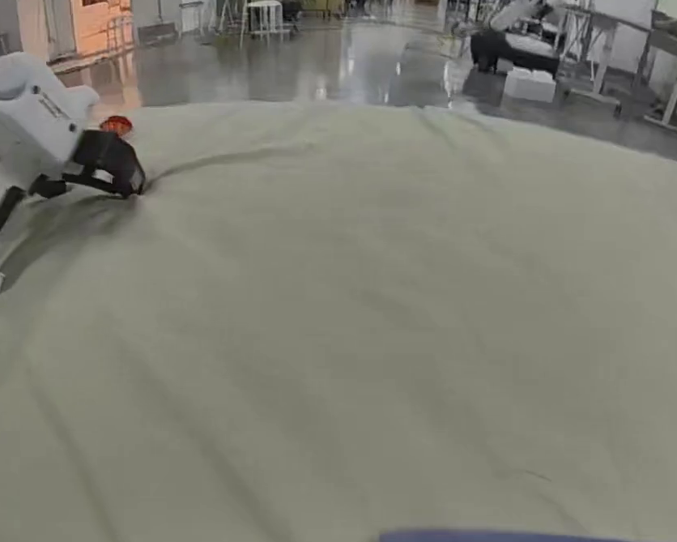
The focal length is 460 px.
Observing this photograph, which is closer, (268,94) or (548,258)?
(548,258)

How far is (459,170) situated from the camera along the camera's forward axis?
452 mm

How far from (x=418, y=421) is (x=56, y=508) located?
17.5 cm

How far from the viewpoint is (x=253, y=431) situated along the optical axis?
0.20 m

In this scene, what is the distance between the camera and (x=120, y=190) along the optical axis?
0.41 m

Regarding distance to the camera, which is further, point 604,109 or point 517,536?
point 604,109

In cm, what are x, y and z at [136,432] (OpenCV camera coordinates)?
(-10.0, 7.2, 20.0)

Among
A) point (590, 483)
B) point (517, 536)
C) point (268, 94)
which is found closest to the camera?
point (517, 536)

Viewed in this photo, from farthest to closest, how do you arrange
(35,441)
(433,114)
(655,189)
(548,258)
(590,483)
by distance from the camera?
(433,114) → (655,189) → (548,258) → (35,441) → (590,483)

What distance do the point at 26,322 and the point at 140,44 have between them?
6.62 meters

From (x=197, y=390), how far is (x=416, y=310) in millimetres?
132

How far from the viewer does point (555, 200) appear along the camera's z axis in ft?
1.33

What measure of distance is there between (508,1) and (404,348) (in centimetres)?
405.1

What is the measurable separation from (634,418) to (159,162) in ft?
1.62

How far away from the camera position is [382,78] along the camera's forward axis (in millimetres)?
3189

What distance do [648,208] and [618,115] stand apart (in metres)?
3.23

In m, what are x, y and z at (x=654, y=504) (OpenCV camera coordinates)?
(0.143, 0.100, 0.154)

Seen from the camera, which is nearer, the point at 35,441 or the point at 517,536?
the point at 517,536

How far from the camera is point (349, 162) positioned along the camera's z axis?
45.9cm

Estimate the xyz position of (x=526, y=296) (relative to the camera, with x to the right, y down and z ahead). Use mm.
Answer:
(121, 13, 281)

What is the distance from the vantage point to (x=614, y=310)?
27.1cm

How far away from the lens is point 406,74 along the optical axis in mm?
3332

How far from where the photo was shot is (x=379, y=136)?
0.53 metres
